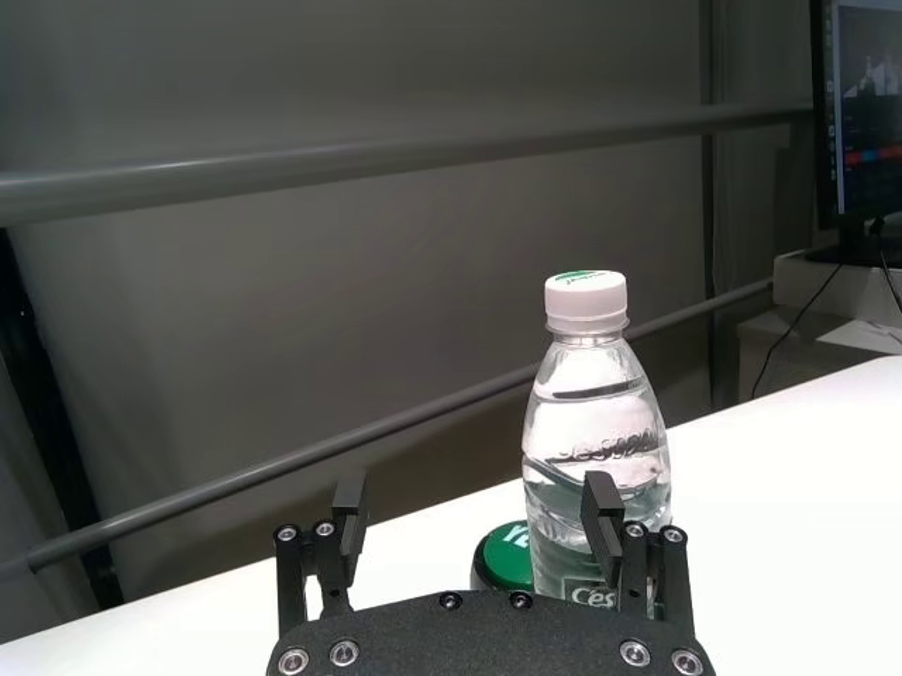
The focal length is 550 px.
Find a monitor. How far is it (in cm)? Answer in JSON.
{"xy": [860, 114], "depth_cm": 86.0}
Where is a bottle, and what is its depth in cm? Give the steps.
Pixel: (595, 438)
Edges: (522, 440), (665, 424)
Size in the image = sqrt((665 - 522)**2 + (440 - 424)**2) = 144 px
Real size ~ 5.5 cm
Depth = focal length * real size / size in the image = 550 * 5.5 / 144 = 21.0 cm
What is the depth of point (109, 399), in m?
0.712
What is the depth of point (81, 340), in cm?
68.2
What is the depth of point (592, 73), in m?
1.028
